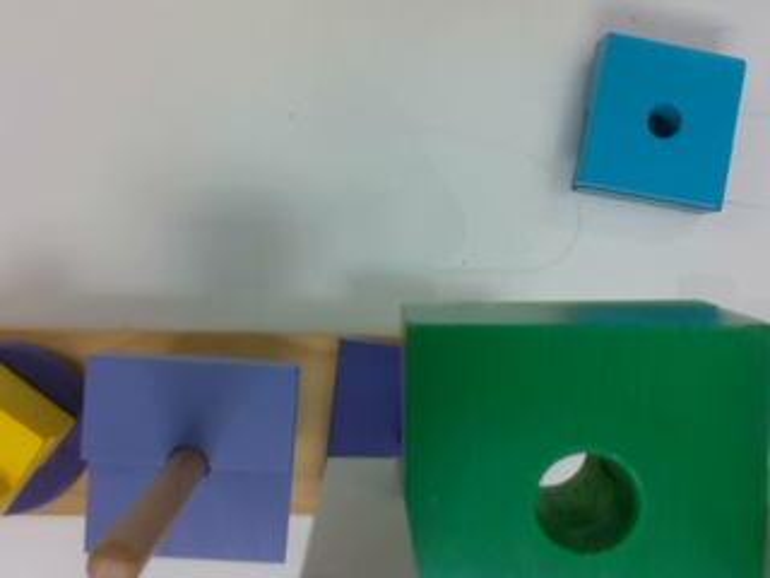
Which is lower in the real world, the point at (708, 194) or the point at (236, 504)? the point at (708, 194)
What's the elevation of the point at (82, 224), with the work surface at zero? 0.0 centimetres
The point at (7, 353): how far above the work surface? 4.1 centimetres
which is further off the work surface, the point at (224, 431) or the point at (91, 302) the point at (224, 431)
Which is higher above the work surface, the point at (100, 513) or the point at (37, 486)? the point at (100, 513)
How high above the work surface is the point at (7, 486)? 7.0 centimetres
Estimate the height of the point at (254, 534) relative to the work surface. 8.1 centimetres
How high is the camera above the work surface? 37.0 centimetres
